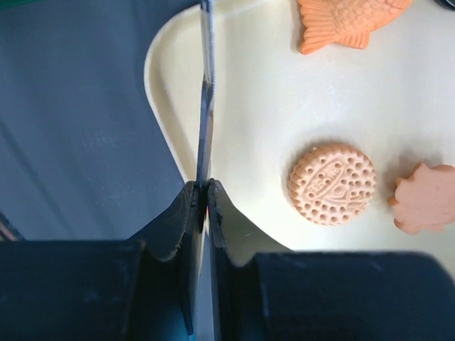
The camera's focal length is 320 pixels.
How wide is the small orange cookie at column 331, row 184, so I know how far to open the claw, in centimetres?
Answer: 4.9 centimetres
